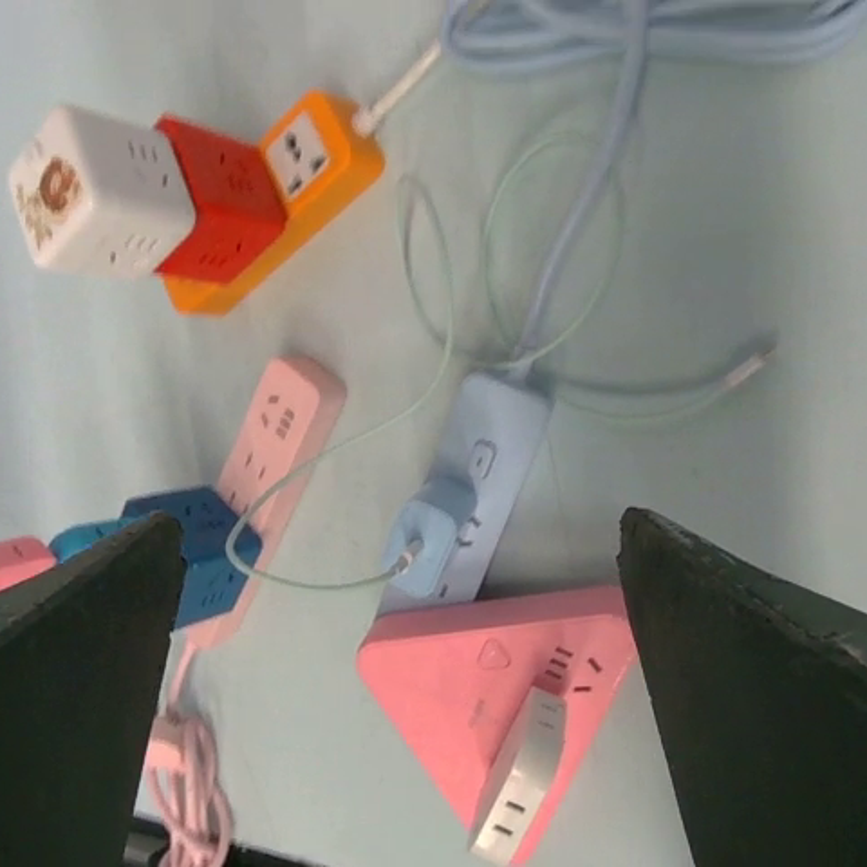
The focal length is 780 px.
Operator: Which is closest to the pincers, the orange socket block at (239, 224) or the plug at (436, 513)?
A) the plug
B) the orange socket block
Robot: A
